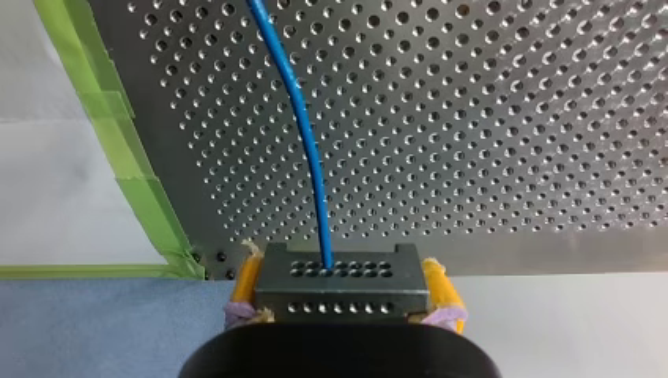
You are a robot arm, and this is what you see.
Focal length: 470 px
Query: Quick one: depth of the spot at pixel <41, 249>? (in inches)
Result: 22
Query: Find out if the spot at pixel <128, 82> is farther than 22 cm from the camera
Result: Yes
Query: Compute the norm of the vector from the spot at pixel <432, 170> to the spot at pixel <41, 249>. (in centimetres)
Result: 45
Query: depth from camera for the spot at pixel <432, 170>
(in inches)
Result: 16
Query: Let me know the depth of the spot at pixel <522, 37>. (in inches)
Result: 13
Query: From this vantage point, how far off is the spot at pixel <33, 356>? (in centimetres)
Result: 68
